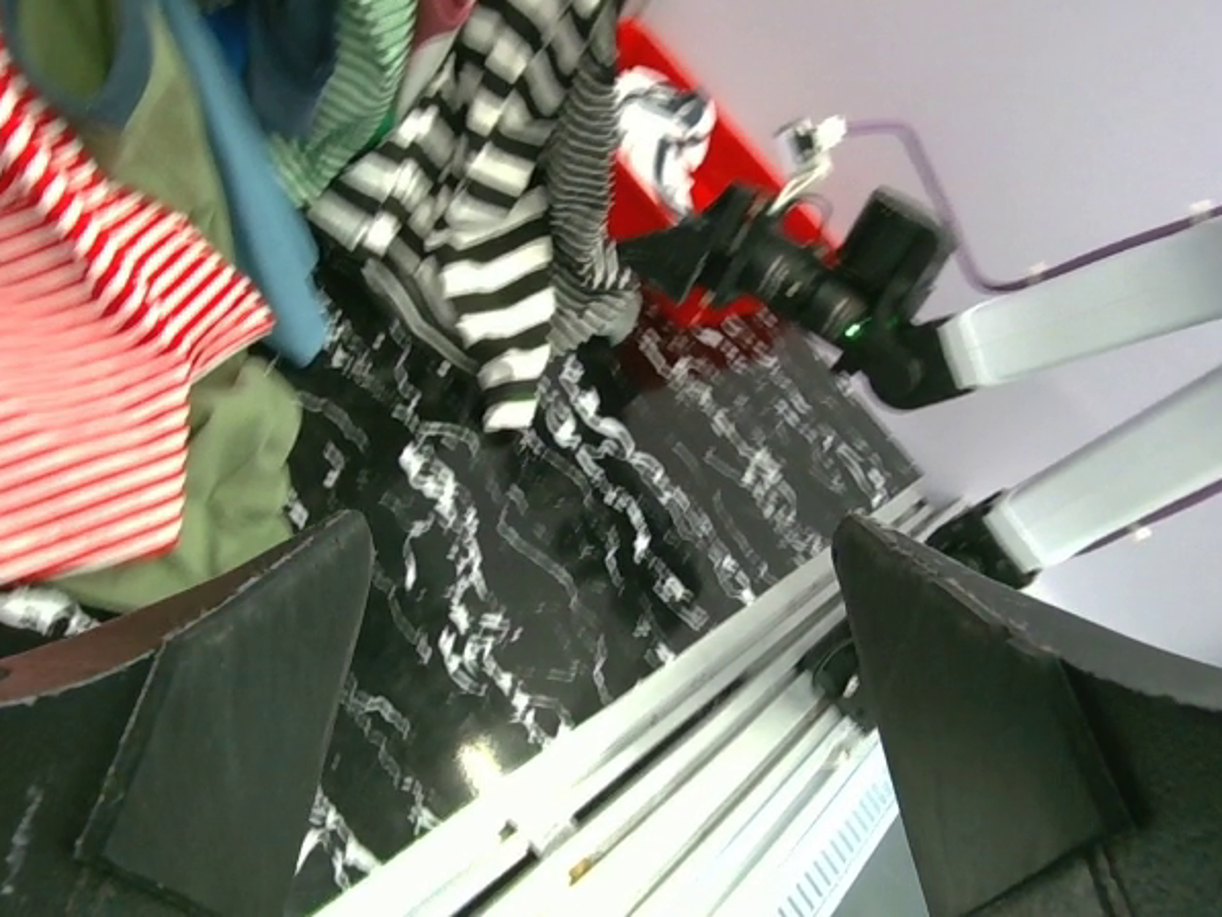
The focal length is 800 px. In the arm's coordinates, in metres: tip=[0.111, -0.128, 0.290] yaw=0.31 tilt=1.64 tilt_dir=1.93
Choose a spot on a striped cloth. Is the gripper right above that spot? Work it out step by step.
Striped cloth: pixel (99, 303)
Where the gripper would land: (245, 900)
Error right in the image ≈ -0.148 m
Error up in the image ≈ 0.187 m
Image right, in the arm's axes = (cos(yaw), sin(yaw)) = (cos(0.31), sin(0.31)) = (0.952, 0.305)
Image up, in the arm's axes = (-sin(yaw), cos(yaw)) = (-0.305, 0.952)
Move = error right × image right + error up × image up = -0.148 × (0.952, 0.305) + 0.187 × (-0.305, 0.952) = (-0.198, 0.133) m
Goal = tip + move = (0.111, -0.128) + (-0.198, 0.133) = (-0.087, 0.005) m
Distance to move = √((-0.198)² + 0.133²) = 0.239 m
Lined up (within 0.02 m)? 0.239 ≥ 0.02, so no
